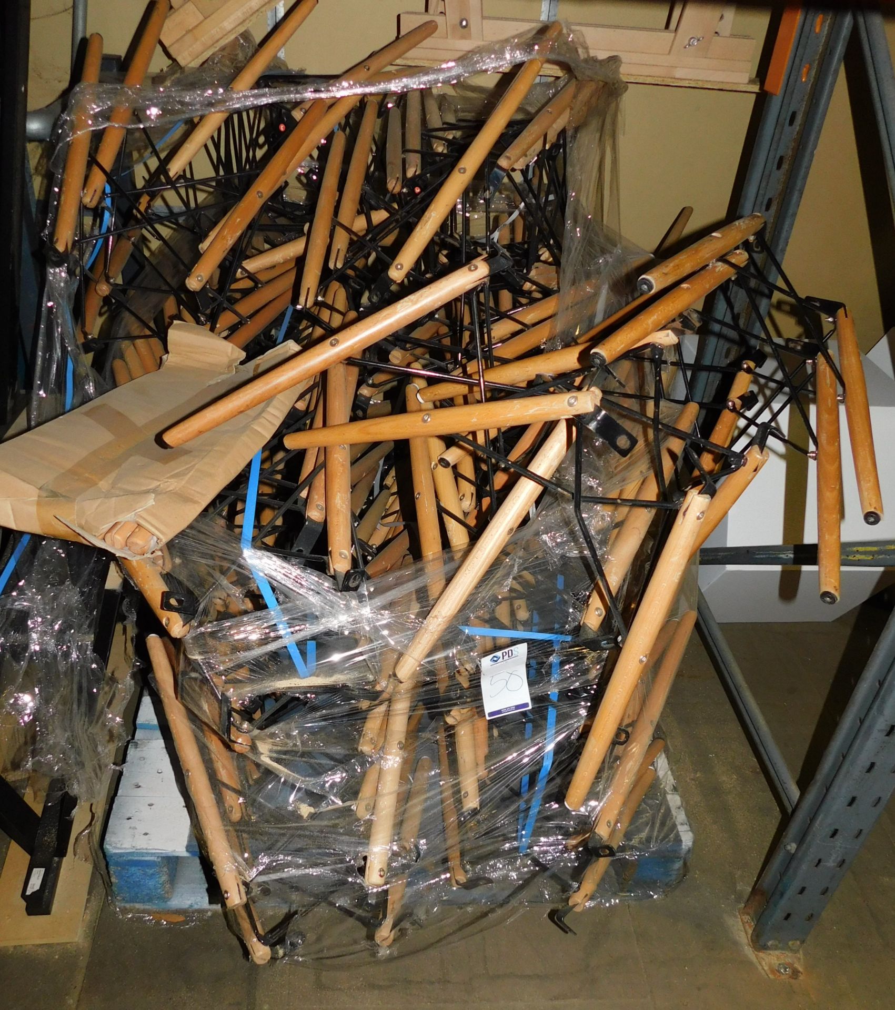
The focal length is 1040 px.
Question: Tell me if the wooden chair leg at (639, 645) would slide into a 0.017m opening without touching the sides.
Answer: Nope

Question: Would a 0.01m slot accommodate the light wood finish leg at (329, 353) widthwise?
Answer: Nope

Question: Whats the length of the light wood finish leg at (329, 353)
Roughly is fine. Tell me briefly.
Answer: Estimated 0.4m.

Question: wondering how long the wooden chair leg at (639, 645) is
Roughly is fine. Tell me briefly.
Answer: Somewhere around 0.4m.

